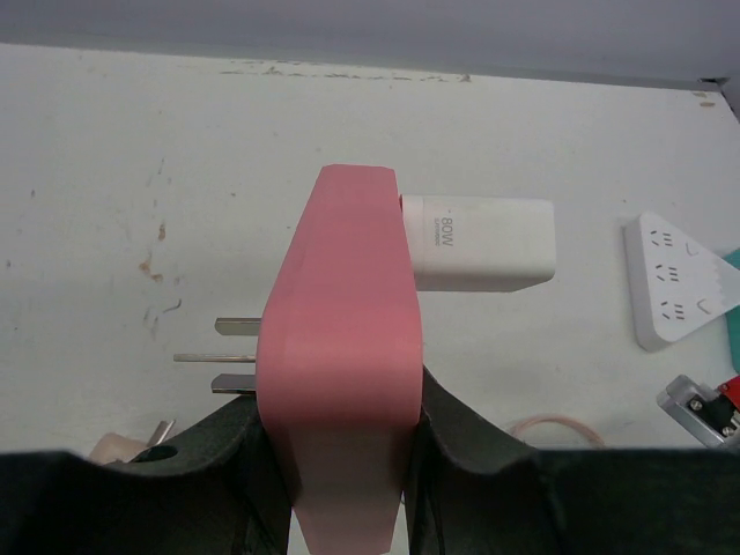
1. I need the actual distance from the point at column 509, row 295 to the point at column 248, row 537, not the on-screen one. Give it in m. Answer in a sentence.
Measured point to point, the point at column 509, row 295 and the point at column 248, row 537 are 0.388 metres apart.
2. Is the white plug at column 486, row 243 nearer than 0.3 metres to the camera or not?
yes
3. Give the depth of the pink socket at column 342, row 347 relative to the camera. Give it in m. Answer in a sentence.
Relative to the camera, the pink socket at column 342, row 347 sits at a depth of 0.084 metres.
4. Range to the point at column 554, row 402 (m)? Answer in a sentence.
The point at column 554, row 402 has a depth from the camera of 0.402 metres.
